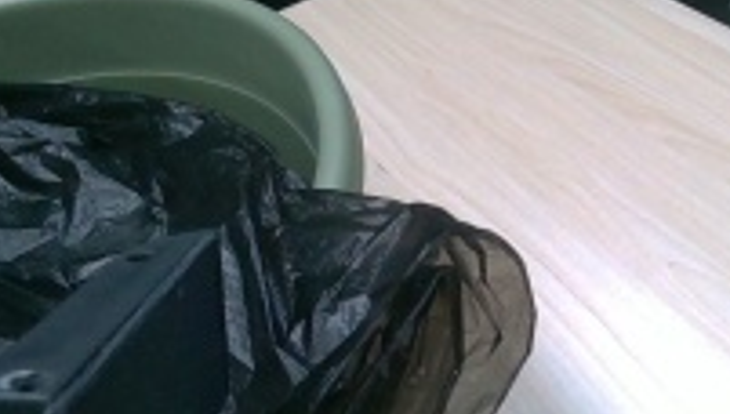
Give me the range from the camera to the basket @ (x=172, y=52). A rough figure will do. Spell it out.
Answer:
Twenty-seven centimetres.
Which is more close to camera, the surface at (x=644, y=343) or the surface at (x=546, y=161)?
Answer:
The surface at (x=644, y=343).
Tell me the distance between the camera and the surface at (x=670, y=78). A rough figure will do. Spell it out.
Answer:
Forty-nine centimetres.
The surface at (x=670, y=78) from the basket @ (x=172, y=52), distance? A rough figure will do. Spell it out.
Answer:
Thirty-four centimetres.
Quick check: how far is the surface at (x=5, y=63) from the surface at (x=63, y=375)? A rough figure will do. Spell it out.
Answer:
Twenty-six centimetres.
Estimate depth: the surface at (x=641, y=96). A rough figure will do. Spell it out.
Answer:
Forty-eight centimetres.
